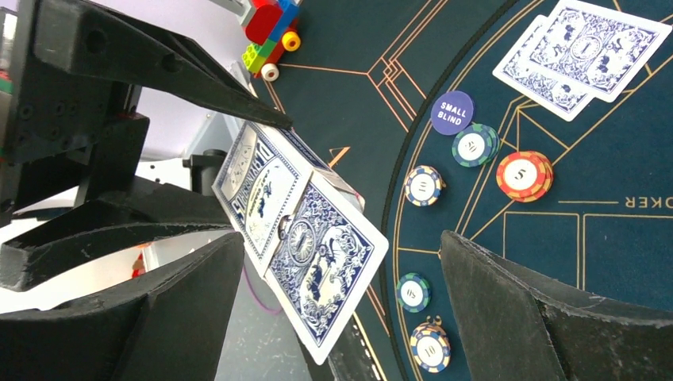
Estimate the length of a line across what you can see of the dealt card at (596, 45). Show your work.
Actual span: about 8.7 cm
Edges: (545, 23), (642, 65)
Span in the image = sqrt((642 - 545)^2 + (65 - 23)^2) = 106 px
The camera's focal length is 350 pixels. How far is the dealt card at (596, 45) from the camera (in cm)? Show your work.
Distance from the camera = focal length * actual span / span in the image = 350 * 8.7 / 106 = 28.7 cm
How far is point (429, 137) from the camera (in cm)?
38.4
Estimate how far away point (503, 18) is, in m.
0.338
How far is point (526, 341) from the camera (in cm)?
8.0
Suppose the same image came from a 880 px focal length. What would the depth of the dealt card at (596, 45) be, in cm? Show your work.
Distance from the camera = focal length * actual span / span in the image = 880 * 8.7 / 106 = 72.2 cm
